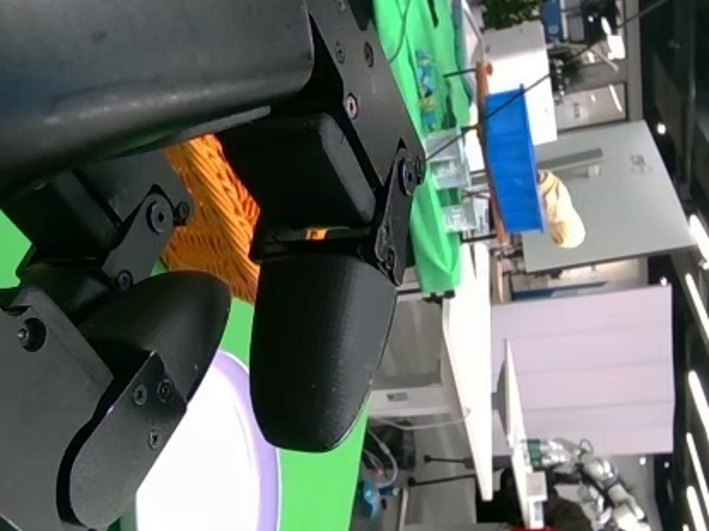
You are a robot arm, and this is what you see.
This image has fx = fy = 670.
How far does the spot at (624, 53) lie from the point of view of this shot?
Maybe 4841 millimeters.
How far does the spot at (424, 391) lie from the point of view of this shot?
Maybe 1483 millimeters.
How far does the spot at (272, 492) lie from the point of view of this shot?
Maybe 541 millimeters.
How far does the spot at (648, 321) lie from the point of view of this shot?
Maybe 3668 millimeters.
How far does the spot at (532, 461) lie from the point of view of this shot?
Maybe 2800 millimeters.
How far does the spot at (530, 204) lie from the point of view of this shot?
Maybe 1153 millimeters.
